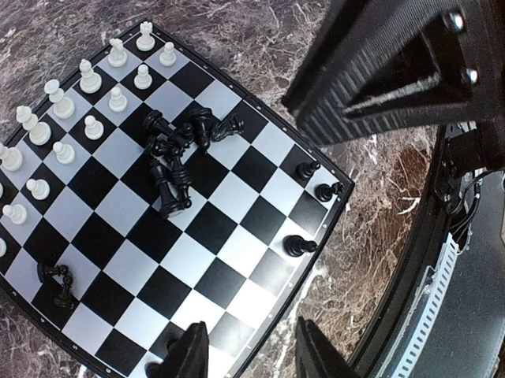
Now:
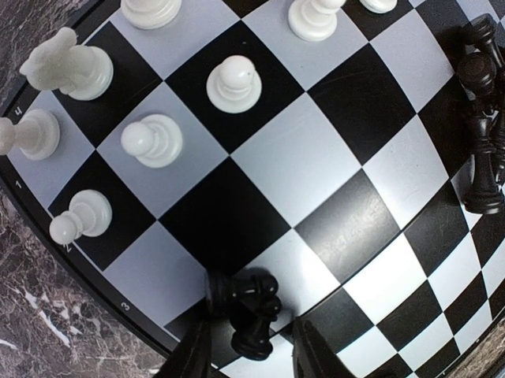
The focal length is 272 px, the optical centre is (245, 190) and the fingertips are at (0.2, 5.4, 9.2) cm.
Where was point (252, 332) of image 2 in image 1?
[62, 293]
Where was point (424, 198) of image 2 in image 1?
[135, 219]
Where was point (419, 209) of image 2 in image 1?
[132, 225]
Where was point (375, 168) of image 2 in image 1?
[101, 210]
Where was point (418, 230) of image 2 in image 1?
[136, 235]
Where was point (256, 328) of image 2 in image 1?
[63, 291]
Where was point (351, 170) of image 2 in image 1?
[89, 213]
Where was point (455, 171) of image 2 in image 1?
[154, 200]
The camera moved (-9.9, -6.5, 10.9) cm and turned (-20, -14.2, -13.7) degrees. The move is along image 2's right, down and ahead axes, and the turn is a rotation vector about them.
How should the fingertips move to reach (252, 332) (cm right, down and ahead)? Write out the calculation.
In image 1: (62, 293)
Lens distortion: noticeable, but triangulation still works here
Without the rotation = (62, 293) rotated by (20, 14.2, 13.7) degrees = (147, 157)
Parallax in y = 157 − 332 = -175 px
Pixels from centre = 157 − 190 = -33 px
Depth = (focal length × move down − pixels from centre × move ahead) ÷ parallax = (272 × (-6.5) − (-33) × 10.9) ÷ (-175) = (-1768 − (-359.7)) ÷ (-175) = -1408.3 ÷ (-175) = 8.0 cm
Right of the camera ≈ 0.2 cm
Down from the camera ≈ 4.7 cm
Offset = (right, down, depth) − fingertips = (0.2, 4.7, 8.0) − (0.2, 5.4, 9.2) = (0.0, -0.7, -1.2) cm
Between the fingers? maybe
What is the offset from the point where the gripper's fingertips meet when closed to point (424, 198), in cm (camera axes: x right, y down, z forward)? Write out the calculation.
In image 1: (135, 219)
Lens distortion: too large to triangulate
Estimated depth ≈ 9.1 cm
Right of the camera ≈ 7.0 cm
Down from the camera ≈ 0.3 cm
Offset = (right, down, depth) − fingertips = (7.0, 0.3, 9.1) − (0.2, 5.4, 9.2) = (6.8, -5.1, -0.1) cm
Between the fingers? no
